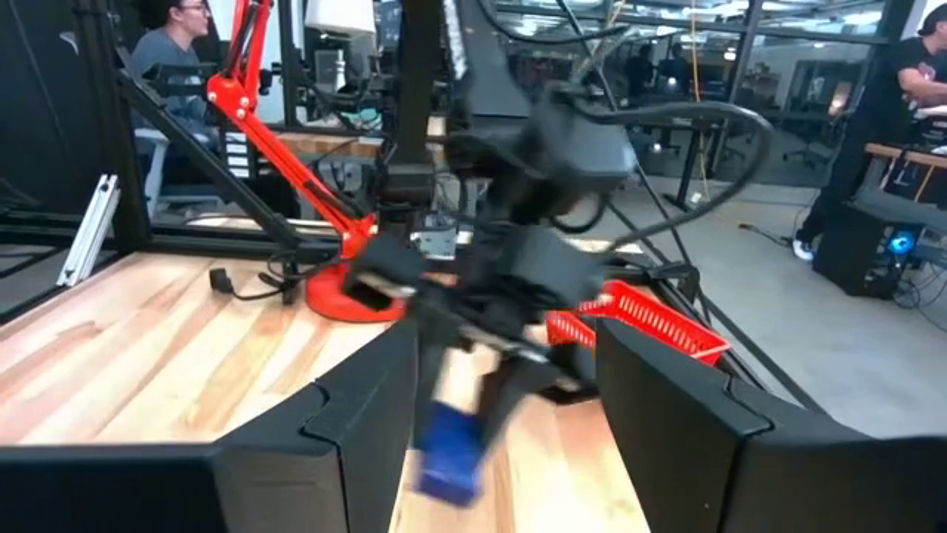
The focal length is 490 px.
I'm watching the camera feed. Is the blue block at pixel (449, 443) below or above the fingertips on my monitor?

below

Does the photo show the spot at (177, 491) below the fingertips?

yes

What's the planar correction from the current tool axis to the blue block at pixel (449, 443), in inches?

left: 0.9 / down: 5.1

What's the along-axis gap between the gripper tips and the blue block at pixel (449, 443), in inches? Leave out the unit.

4.6

